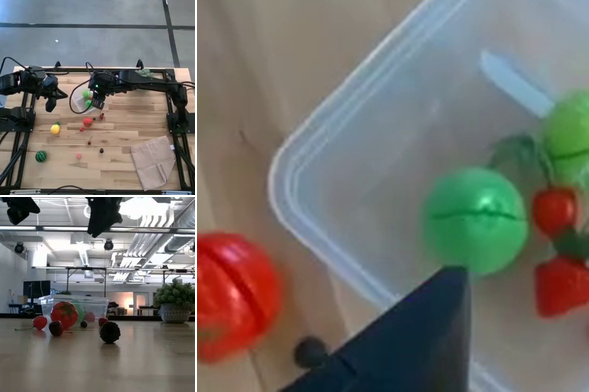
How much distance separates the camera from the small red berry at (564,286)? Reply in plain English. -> It's about 12.7 inches away.
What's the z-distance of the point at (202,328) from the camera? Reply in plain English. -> Estimated at 11.7 inches.
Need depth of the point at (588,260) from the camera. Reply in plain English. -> 13.5 inches, roughly.
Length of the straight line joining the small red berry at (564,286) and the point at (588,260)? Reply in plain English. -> Best guess: 1.1 inches.
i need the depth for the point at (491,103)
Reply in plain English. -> The depth is 14.3 inches.
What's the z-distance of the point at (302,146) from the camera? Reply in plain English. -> Roughly 12.8 inches from the viewpoint.
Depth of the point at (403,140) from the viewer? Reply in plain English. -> 14.1 inches or so.
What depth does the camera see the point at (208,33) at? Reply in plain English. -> That's 14.6 inches.
